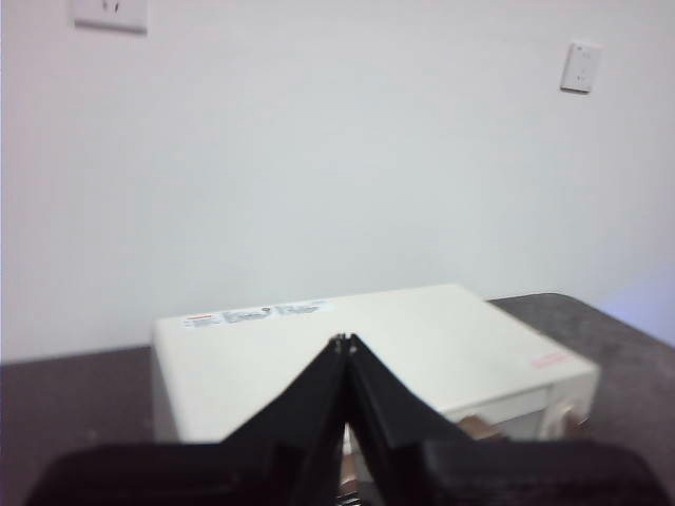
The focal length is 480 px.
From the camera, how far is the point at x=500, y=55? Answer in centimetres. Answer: 86.9 centimeters
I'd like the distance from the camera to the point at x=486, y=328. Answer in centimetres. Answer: 50.0 centimeters
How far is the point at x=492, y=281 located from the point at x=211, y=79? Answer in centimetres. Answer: 71.3 centimeters
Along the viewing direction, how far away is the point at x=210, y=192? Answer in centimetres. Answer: 73.5 centimeters
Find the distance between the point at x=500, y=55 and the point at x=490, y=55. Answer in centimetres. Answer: 2.2 centimeters
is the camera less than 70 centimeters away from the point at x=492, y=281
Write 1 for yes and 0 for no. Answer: 0
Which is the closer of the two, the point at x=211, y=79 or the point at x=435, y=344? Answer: the point at x=435, y=344
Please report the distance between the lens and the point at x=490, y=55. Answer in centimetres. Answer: 86.1 centimeters
